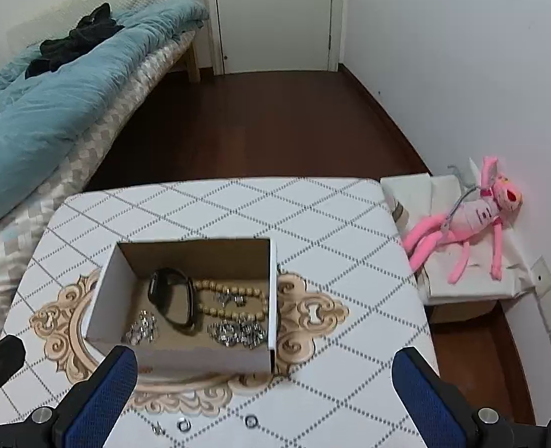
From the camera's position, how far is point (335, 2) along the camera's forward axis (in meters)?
1.71

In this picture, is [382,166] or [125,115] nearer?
[125,115]

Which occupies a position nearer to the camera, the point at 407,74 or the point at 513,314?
the point at 513,314

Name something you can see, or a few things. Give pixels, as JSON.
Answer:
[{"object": "rings", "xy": [183, 425]}]

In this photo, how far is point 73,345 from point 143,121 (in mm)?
1606

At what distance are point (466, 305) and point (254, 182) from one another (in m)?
0.59

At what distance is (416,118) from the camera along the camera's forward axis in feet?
3.80

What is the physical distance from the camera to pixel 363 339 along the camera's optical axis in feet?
0.98

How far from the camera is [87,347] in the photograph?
0.933 ft

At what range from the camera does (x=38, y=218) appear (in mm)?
444

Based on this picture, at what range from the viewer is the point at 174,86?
1.99 m

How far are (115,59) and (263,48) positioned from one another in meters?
1.45

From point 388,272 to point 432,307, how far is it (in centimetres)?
39.2

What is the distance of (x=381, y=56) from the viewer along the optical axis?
54.62 inches

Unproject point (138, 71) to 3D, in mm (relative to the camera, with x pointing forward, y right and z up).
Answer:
(947, -487, 572)

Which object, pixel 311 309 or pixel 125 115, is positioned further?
pixel 125 115

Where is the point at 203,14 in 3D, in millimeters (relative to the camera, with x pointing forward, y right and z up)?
(1482, -402, 1253)

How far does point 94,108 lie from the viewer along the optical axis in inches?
23.87
